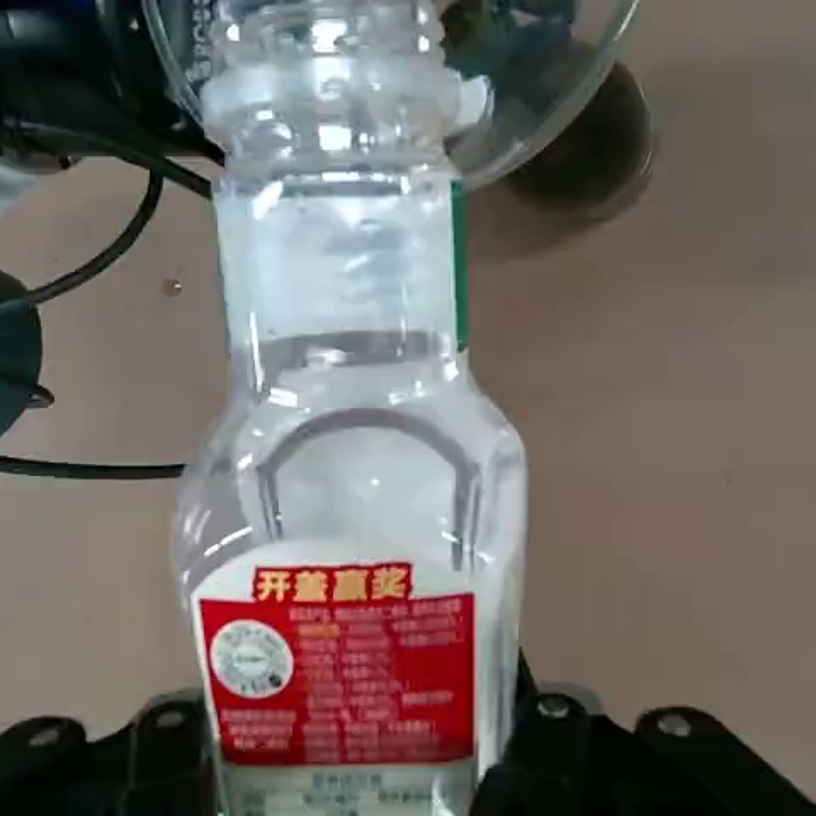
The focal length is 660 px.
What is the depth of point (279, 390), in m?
0.102
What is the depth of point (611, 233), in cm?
47.4
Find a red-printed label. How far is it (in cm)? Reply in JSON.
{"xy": [337, 670], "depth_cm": 9.6}
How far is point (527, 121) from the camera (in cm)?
26.1
